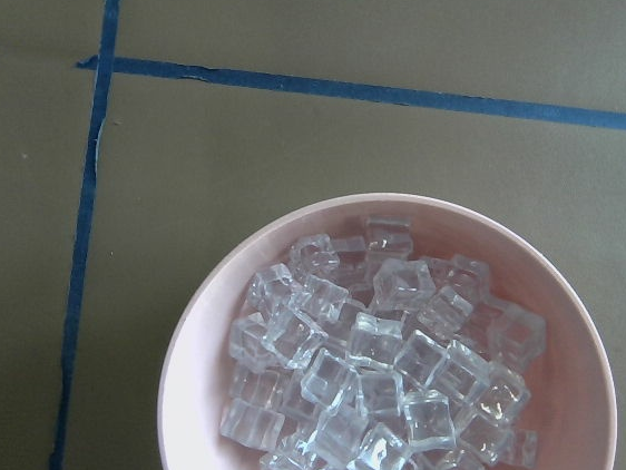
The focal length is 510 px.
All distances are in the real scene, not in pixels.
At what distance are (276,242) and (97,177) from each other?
154 mm

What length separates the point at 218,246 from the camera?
332mm

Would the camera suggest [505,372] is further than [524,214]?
No

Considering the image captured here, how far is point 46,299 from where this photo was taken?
0.341 metres

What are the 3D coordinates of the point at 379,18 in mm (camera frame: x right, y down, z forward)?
(42, -136, 321)

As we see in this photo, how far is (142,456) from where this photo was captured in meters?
0.338

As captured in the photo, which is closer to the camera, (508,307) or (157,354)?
(508,307)

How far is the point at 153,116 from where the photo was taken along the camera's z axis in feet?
1.093

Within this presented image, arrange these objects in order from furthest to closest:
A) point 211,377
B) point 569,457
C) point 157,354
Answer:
point 157,354 → point 211,377 → point 569,457

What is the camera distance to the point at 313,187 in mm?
326

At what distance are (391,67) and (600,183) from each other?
0.148 m

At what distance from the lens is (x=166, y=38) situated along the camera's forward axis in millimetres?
331

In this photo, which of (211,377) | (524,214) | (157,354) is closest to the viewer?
(211,377)

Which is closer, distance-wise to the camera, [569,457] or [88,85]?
[569,457]

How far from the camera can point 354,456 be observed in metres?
0.263

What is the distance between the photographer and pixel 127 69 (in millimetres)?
334

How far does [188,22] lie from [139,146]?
8.5cm

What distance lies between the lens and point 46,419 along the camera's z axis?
0.343 metres

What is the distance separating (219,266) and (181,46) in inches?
6.82

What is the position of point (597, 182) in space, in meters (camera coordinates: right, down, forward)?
(0.176, -0.033, 0.312)

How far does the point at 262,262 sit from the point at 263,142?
0.313 ft

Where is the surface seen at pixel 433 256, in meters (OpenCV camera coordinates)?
(0.065, 0.012, 0.276)

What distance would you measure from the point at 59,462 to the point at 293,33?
0.316 meters
